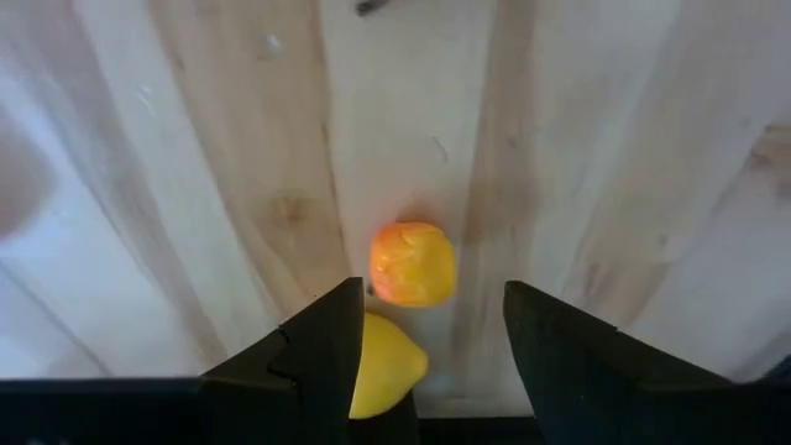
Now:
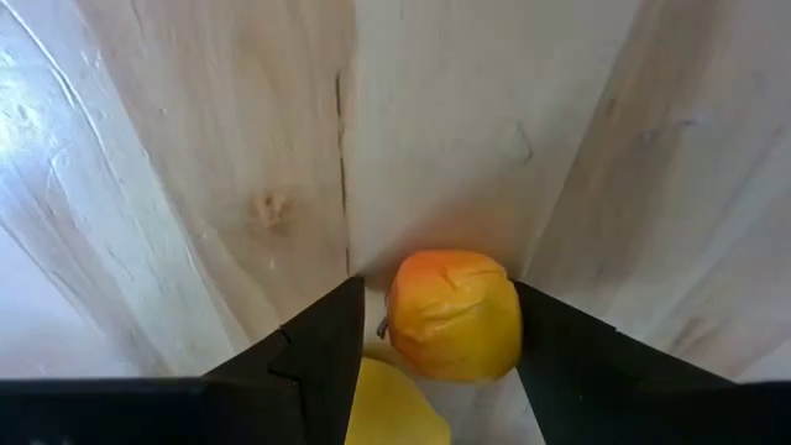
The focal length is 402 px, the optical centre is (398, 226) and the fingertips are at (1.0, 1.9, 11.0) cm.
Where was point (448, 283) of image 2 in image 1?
[402, 241]
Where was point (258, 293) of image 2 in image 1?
[282, 266]
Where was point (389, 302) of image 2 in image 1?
[369, 262]
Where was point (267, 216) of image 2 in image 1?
[285, 209]
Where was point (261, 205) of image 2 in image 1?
[281, 202]
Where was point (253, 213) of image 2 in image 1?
[276, 207]
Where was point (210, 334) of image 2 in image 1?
[249, 303]
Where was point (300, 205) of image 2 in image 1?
[306, 201]
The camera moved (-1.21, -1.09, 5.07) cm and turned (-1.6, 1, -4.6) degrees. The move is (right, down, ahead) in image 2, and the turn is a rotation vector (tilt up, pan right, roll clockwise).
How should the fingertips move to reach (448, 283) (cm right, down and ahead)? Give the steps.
Same point in image 1: (402, 241)
Lens distortion: small
With the camera's turn undone = (402, 241) rotated by (1.6, -1, 4.6) degrees = (394, 230)
Disparity in x = 394 - 448 = -54 px
Pixels from centre = 394 - 398 = -4 px
Depth = (focal length * move right - pixels from centre * move ahead) / disparity = (402 * (-1.21) - (-4) * 5.07) / (-54) = (-486.42 - (-20.28)) / (-54) = -466.14 / (-54) = 8.6 cm
Right of the camera = (x - centre x) * depth / focal length = (448 - 398) * 8.6 / 402 = 1.1 cm
Down from the camera = (y - centre y) * depth / focal length = (283 - 226) * 8.6 / 402 = 1.2 cm
From the fingertips = (right, down, depth) - fingertips = (1.1, 1.2, 8.6) - (1.0, 1.9, 11.0) = (0.1, -0.7, -2.4) cm
Between the fingers? maybe
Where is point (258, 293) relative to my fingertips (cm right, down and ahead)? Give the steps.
Same point in image 1: (282, 266)
Lens distortion: small
With the camera's turn undone = (282, 266) rotated by (1.6, -1, 4.6) degrees = (272, 245)
Disparity in y = 245 - 293 = -48 px
Pixels from centre = 245 - 226 = 19 px
Depth = (focal length * move down - pixels from centre * move ahead) / disparity = (402 * (-1.09) - 19 * 5.07) / (-48) = (-438.18 - 96.33) / (-48) = -534.51 / (-48) = 11.1 cm
Right of the camera = (x - centre x) * depth / focal length = (258 - 398) * 11.1 / 402 = -3.9 cm
Down from the camera = (y - centre y) * depth / focal length = (293 - 226) * 11.1 / 402 = 1.8 cm
From the fingertips = (right, down, depth) - fingertips = (-3.9, 1.8, 11.1) - (1.0, 1.9, 11.0) = (-4.9, -0.1, 0.1) cm
Between the fingers? maybe
